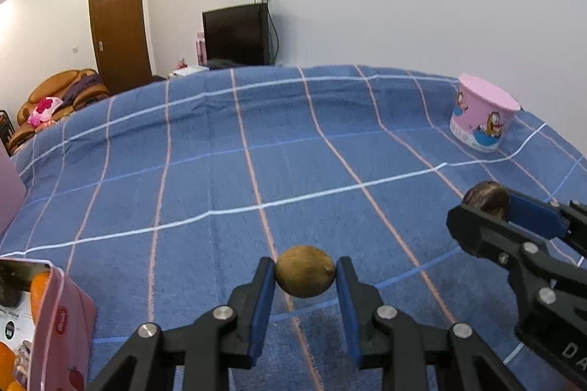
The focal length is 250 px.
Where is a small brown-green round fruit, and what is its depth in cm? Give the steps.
Pixel: (304, 269)
Edge pixels: (305, 245), (305, 297)
Apparent span = 297 - 245 = 52 px
Actual span ~ 2.5 cm
Depth = focal length * actual span / apparent span = 250 * 2.5 / 52 = 12.0 cm
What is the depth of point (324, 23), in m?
1.09
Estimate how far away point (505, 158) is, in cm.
28.3
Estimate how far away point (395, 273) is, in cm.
15.5
